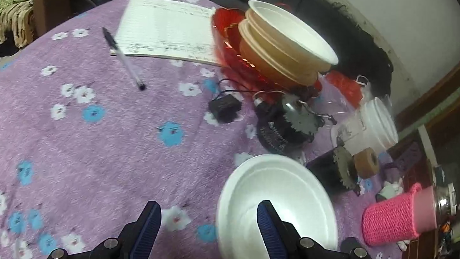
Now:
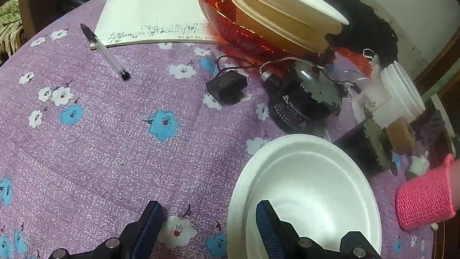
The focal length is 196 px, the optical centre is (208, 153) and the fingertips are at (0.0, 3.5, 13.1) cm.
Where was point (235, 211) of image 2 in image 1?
[221, 208]
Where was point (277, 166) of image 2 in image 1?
[256, 177]
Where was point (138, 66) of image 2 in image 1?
[153, 79]
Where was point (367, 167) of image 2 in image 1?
[331, 186]
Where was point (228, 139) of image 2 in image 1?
[221, 151]
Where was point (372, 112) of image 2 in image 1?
[345, 141]
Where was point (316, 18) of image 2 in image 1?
[307, 58]
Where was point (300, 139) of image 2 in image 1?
[276, 158]
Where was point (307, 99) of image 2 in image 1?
[287, 127]
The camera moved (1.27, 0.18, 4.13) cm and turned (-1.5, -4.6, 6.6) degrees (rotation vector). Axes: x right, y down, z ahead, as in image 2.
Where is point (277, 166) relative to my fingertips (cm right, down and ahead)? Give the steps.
Match in image 1: (256, 177)
Lens distortion: small
With the camera's turn undone = (256, 177) rotated by (1.5, 4.6, -6.6) degrees = (275, 166)
Parallax in x = 275 − 277 = -2 px, too small to triangulate
Estimated depth ≈ 12.3 cm
Right of the camera ≈ 4.5 cm
Down from the camera ≈ 0.8 cm
Offset = (right, down, depth) − fingertips = (4.5, 0.8, 12.3) − (0.0, 3.5, 13.1) = (4.5, -2.7, -0.8) cm
Is that point where the fingertips would close? no
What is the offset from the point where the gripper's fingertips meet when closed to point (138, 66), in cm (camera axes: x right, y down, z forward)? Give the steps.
Match in image 1: (153, 79)
Lens distortion: too large to triangulate
Estimated depth ≈ 17.3 cm
Right of the camera ≈ -6.9 cm
Down from the camera ≈ -8.7 cm
Offset = (right, down, depth) − fingertips = (-6.9, -8.7, 17.3) − (0.0, 3.5, 13.1) = (-6.9, -12.2, 4.2) cm
Is that point where the fingertips would close? no
